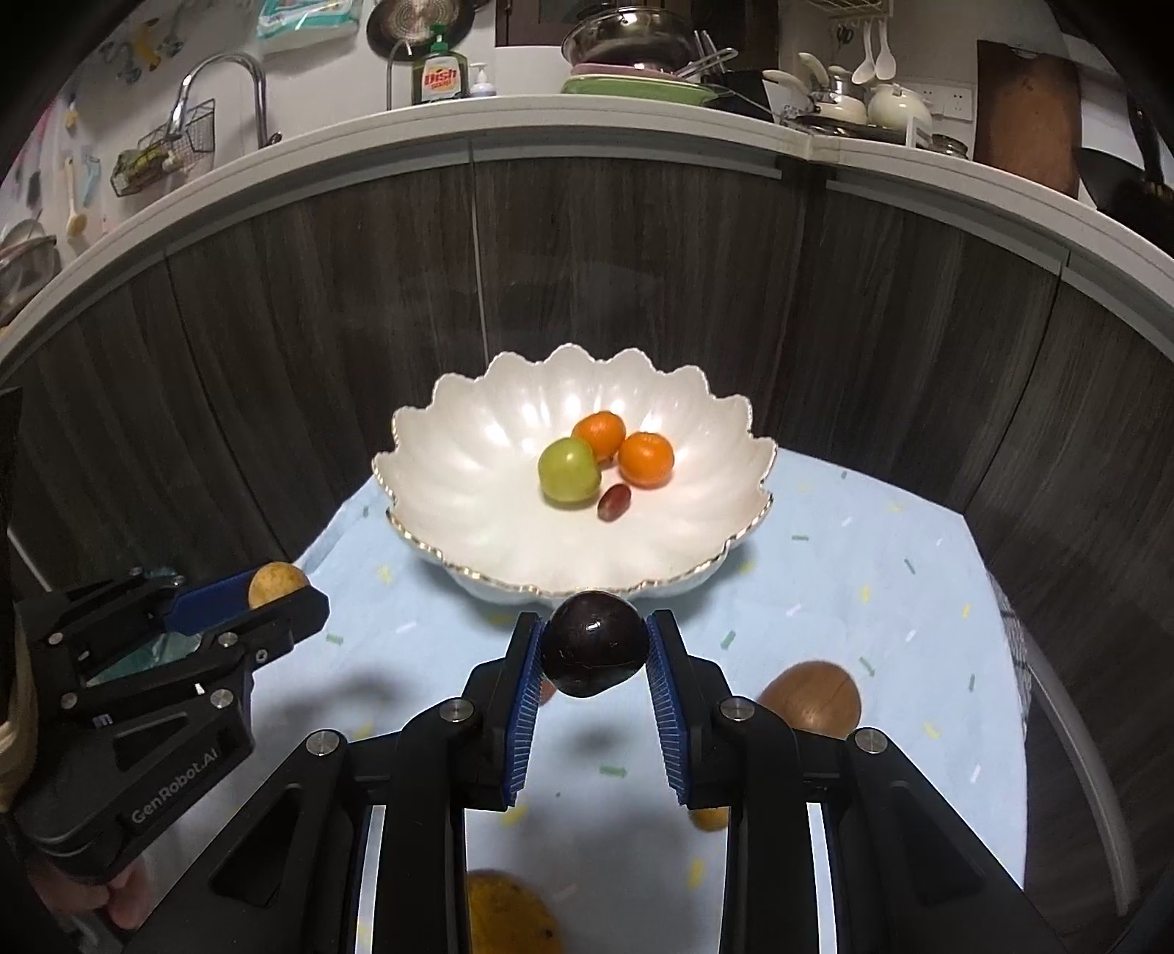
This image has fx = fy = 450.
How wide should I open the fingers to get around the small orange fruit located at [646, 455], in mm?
43 millimeters.

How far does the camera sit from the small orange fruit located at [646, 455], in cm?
34.2 centimeters.

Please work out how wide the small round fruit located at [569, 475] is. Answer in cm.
4.2 centimeters.

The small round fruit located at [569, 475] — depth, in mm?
318 millimeters.

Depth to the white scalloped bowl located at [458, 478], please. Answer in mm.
354 millimeters.

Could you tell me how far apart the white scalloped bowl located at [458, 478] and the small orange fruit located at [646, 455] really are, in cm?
15.0 centimeters.

